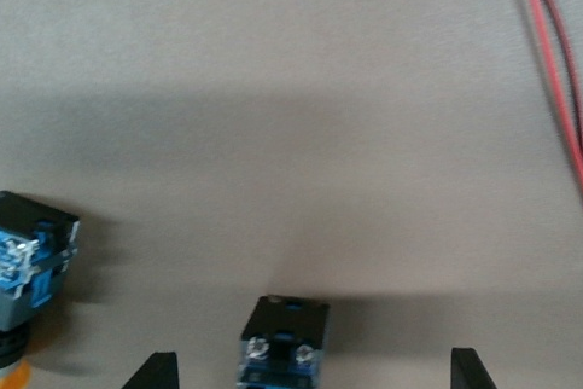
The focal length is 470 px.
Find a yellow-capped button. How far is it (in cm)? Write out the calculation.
Position in the image: (280, 366)
Edges: (236, 380), (318, 386)
Span in the image = sqrt((318 - 236)^2 + (386 - 380)^2) = 82 px
Actual span ≈ 2.9 cm
Distance = focal length * actual span / span in the image = 470 * 2.9 / 82 = 16.6 cm
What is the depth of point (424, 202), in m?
0.181
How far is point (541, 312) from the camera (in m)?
0.190
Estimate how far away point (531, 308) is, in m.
0.190
